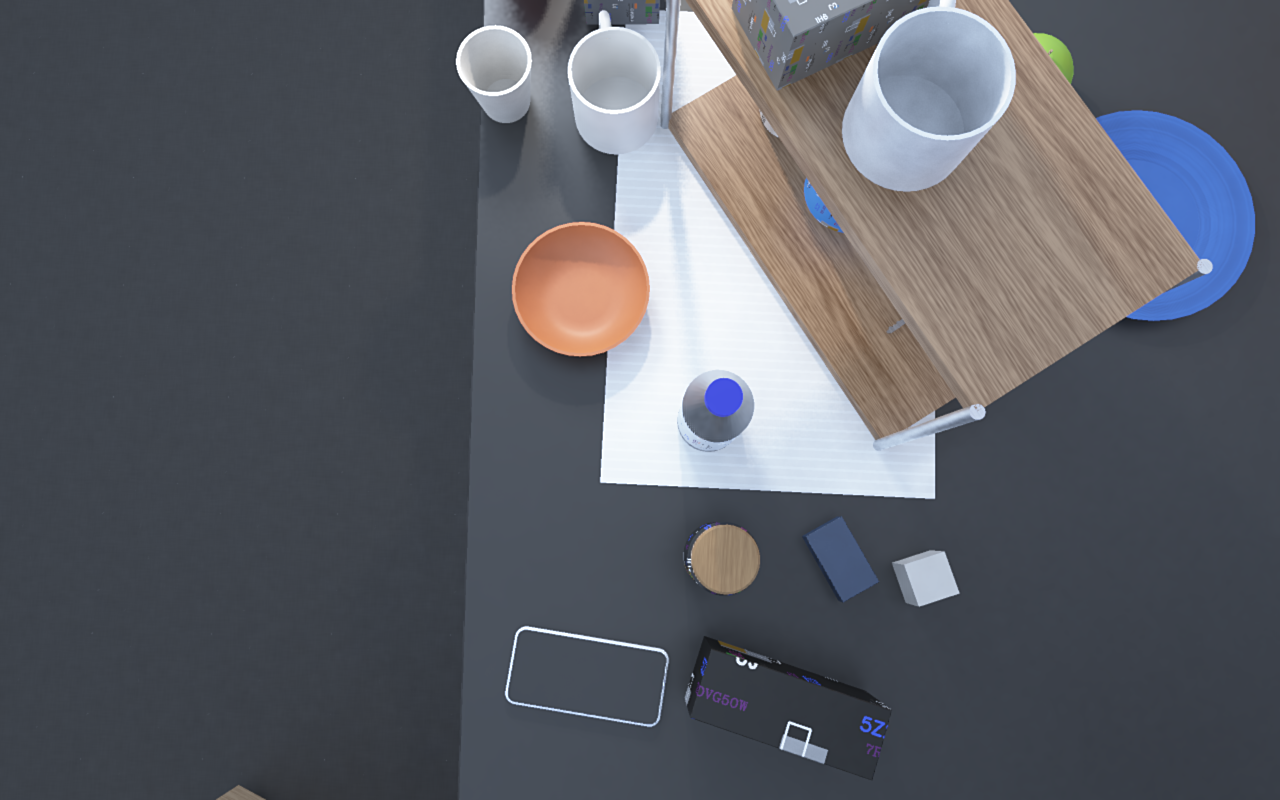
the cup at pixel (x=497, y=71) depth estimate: 89.6 centimeters.
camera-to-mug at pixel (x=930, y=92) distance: 63.7 centimeters.
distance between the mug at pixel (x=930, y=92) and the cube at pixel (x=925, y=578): 42.5 centimeters.
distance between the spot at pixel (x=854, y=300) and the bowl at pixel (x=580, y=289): 27.2 centimeters.
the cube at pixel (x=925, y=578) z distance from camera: 80.2 centimeters.
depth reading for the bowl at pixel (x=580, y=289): 87.6 centimeters.
